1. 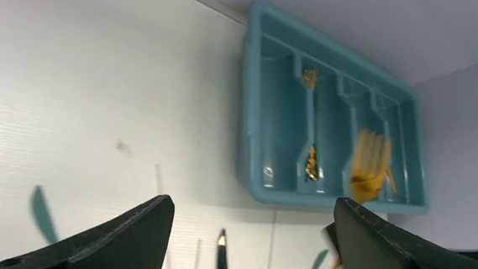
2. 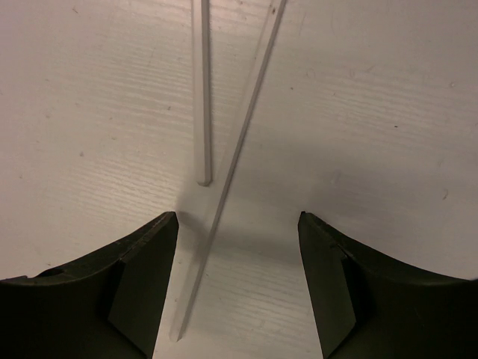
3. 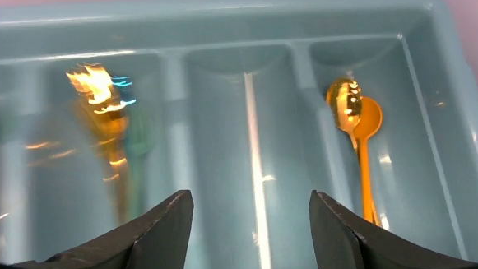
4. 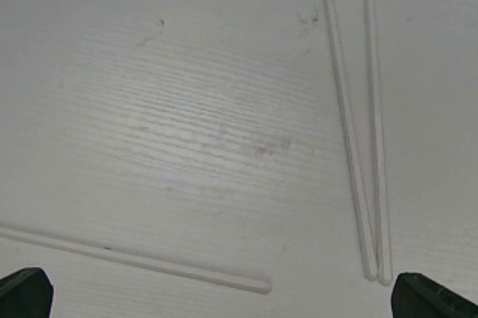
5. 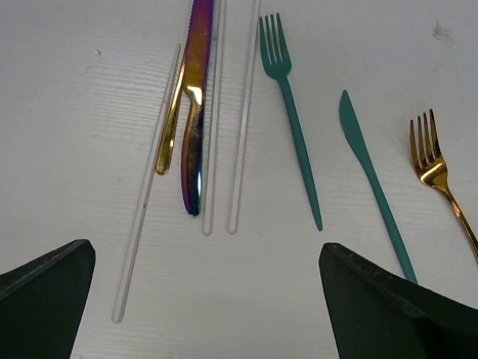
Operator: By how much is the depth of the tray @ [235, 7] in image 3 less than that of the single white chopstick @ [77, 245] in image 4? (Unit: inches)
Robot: 2.6 inches.
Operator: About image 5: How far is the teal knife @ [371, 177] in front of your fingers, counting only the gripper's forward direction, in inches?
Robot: 5.7 inches.
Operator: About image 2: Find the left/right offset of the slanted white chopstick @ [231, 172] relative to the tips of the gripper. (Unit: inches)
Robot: Left 0.1 inches.
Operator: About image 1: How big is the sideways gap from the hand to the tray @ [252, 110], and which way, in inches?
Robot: Left 0.5 inches.
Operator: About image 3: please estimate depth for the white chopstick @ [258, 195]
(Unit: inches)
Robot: 12.6 inches.
